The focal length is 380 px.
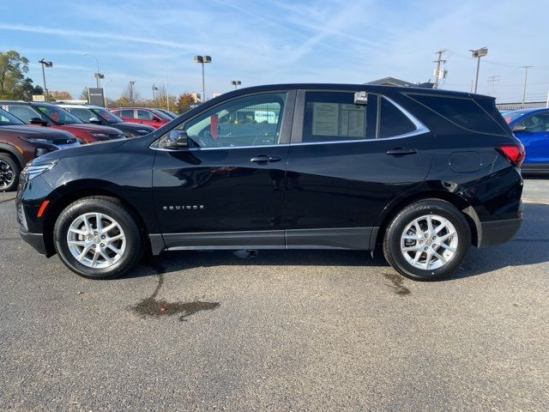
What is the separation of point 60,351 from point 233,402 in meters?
1.27

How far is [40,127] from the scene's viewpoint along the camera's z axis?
807 cm

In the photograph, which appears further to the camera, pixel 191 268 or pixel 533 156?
pixel 533 156

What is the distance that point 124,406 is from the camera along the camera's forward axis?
206 cm

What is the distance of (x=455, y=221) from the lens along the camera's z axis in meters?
3.55

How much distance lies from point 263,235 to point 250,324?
3.04 feet

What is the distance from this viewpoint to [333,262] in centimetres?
409

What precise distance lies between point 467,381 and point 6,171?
27.3ft

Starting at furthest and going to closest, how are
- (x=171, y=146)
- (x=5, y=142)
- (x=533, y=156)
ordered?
(x=533, y=156) → (x=5, y=142) → (x=171, y=146)

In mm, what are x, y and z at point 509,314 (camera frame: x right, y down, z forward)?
(1875, 864, 3041)

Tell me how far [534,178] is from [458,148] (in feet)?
25.2

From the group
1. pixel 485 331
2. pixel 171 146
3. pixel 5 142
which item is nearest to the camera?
pixel 485 331

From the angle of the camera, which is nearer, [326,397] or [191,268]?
[326,397]

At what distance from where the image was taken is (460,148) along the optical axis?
3504 millimetres

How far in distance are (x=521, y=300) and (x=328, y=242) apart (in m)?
1.71

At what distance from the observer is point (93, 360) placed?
245cm

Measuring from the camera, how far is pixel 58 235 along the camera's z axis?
3.52 meters

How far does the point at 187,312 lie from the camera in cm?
304

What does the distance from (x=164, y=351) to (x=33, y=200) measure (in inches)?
80.1

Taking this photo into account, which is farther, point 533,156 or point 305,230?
point 533,156

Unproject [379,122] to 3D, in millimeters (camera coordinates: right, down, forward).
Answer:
(977, -778, 3553)

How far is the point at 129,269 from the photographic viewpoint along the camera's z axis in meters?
3.63

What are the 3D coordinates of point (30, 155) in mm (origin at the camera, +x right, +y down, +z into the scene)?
(-4625, -951, 7238)
